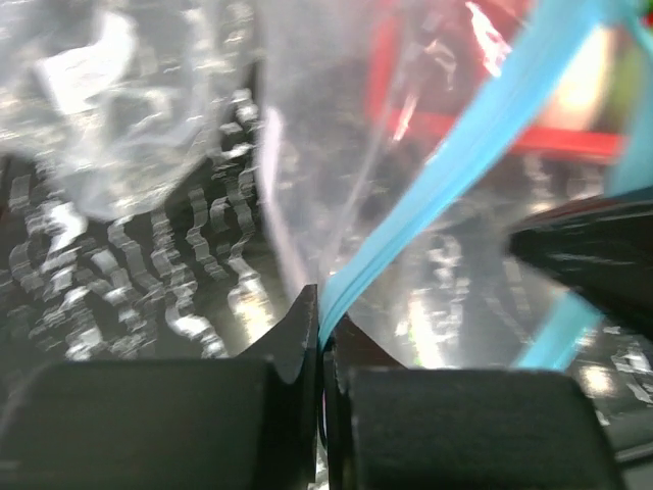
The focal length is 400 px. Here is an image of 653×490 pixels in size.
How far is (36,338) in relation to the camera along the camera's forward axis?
339 mm

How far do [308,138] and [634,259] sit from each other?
0.265 meters

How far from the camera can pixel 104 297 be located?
338 mm

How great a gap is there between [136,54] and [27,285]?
21.7 cm

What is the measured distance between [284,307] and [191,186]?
0.426 ft

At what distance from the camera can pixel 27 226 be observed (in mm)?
341

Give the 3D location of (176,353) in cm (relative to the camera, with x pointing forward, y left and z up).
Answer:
(33.5, 12.9, -8.9)

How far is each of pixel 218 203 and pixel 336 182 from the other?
101 millimetres

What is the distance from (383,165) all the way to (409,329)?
136mm

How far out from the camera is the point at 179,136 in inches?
12.97

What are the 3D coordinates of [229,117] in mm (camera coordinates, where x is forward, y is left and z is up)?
(338, 84, 111)

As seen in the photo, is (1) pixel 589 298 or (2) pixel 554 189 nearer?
(1) pixel 589 298

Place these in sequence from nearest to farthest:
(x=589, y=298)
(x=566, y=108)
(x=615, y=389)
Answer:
(x=589, y=298) → (x=566, y=108) → (x=615, y=389)

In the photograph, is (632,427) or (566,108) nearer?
(566,108)

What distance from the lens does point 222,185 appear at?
337mm

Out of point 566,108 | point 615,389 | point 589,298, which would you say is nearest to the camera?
point 589,298

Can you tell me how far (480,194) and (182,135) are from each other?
0.253 metres

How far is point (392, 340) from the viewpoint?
1.081ft

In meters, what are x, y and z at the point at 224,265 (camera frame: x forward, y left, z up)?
(0.335, 0.087, -0.014)

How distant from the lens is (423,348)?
0.328 meters

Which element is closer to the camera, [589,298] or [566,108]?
[589,298]

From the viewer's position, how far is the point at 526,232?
0.131 metres

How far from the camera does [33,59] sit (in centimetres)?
29.6
